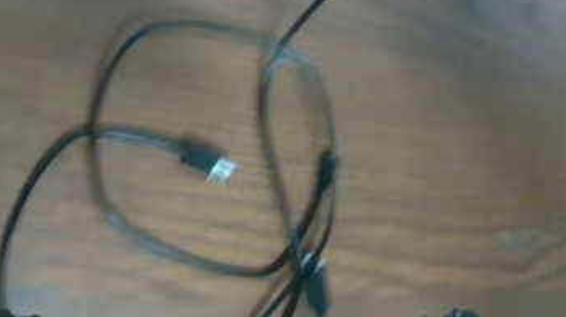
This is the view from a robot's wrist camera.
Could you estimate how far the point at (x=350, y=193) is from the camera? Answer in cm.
~39.8 cm
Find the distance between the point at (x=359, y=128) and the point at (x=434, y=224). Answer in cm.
~10.2 cm
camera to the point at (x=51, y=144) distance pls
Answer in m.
~0.289 m
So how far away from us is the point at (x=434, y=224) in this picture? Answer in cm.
~43.8 cm
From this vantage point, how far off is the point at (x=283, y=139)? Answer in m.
~0.374 m
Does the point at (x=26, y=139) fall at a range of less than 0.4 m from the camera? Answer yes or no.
yes
